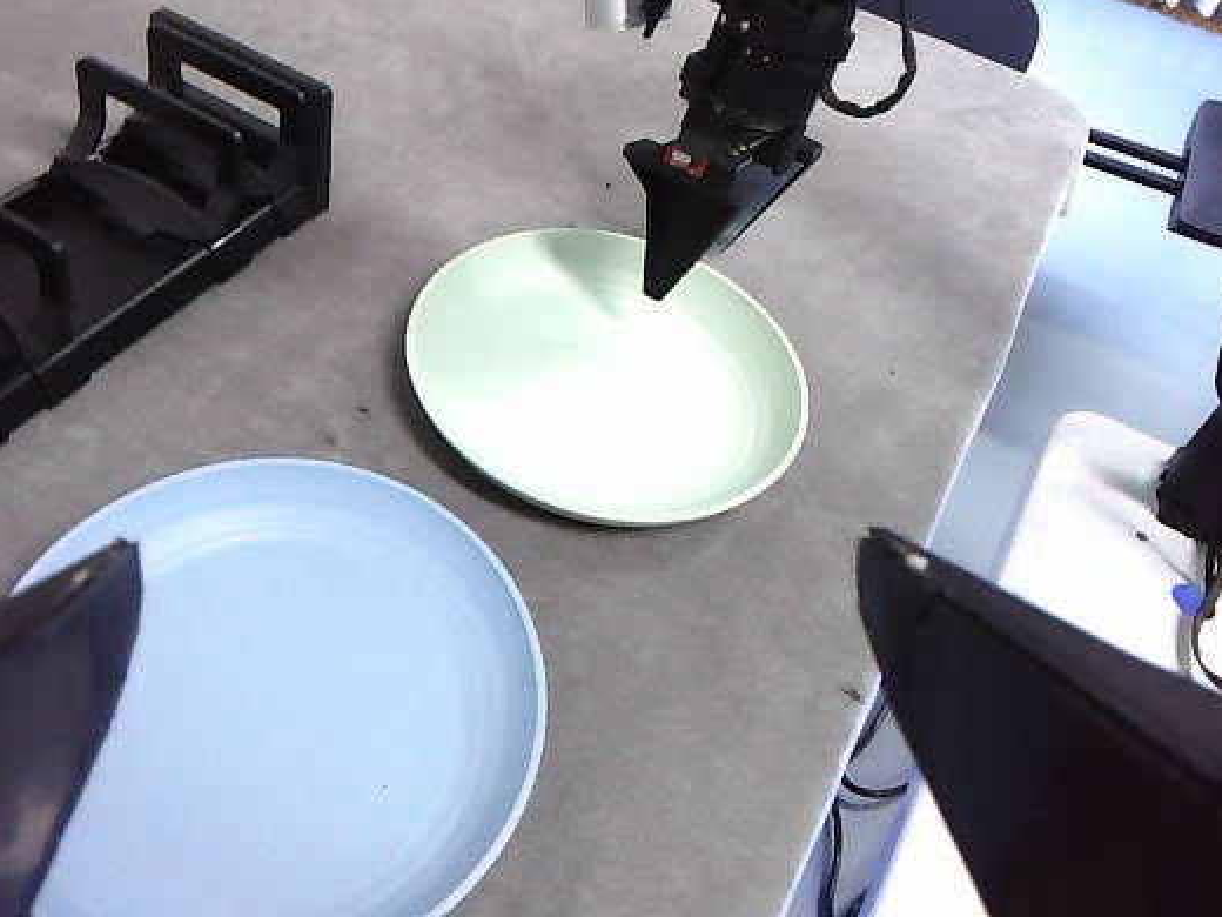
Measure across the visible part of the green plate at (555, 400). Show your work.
Physical size ≈ 20.3 cm
Opposite edges: (415, 302), (796, 457)
Apparent size = √((796 − 415)² + (457 − 302)²) = 411 px
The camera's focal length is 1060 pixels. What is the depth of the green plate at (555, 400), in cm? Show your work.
Distance from the camera = focal length × physical size ÷ apparent size = 1060 × 20.3 ÷ 411 = 52.4 cm
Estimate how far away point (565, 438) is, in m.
0.513
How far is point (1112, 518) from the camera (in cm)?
53.8
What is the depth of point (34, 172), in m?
0.604
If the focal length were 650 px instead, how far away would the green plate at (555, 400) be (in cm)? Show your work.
Distance from the camera = focal length × physical size ÷ apparent size = 650 × 20.3 ÷ 411 = 32.1 cm
